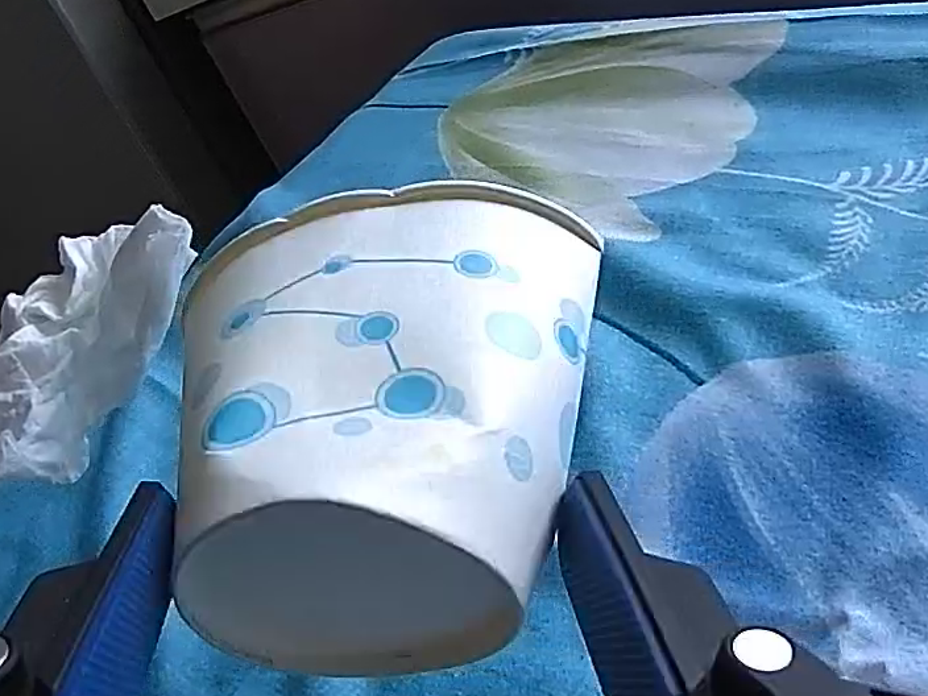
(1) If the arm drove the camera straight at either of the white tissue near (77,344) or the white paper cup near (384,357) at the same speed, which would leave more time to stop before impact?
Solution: the white tissue
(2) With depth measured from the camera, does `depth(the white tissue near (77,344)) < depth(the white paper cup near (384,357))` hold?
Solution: no
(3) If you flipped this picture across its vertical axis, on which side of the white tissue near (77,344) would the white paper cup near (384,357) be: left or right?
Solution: left
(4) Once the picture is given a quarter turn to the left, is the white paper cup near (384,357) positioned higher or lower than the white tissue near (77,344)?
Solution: higher
